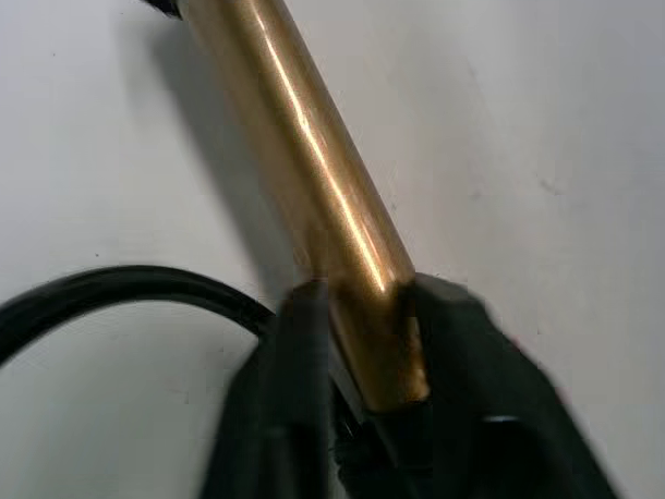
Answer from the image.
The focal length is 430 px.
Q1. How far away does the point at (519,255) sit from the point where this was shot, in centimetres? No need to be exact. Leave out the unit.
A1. 13

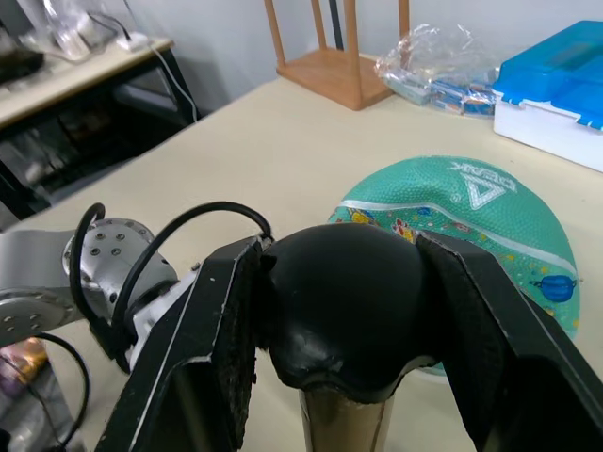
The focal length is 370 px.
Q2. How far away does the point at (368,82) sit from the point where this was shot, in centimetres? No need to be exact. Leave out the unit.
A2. 66

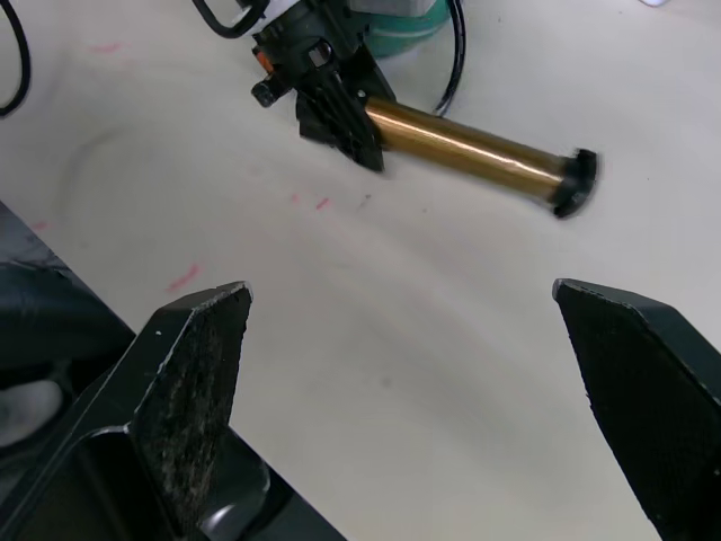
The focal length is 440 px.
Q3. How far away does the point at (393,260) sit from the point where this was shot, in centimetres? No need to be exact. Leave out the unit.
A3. 28

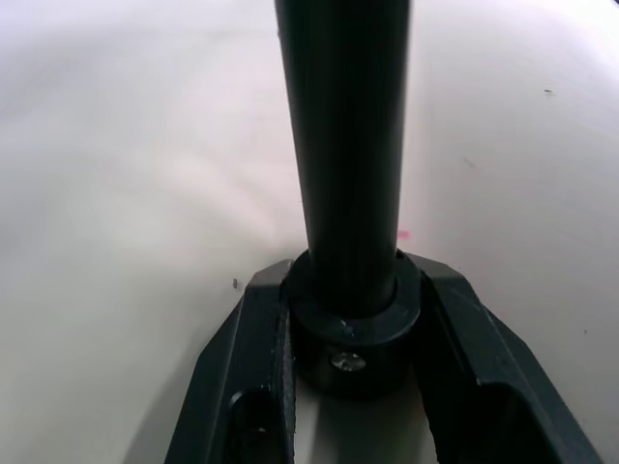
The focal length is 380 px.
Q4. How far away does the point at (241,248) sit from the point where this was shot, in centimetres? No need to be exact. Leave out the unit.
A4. 11

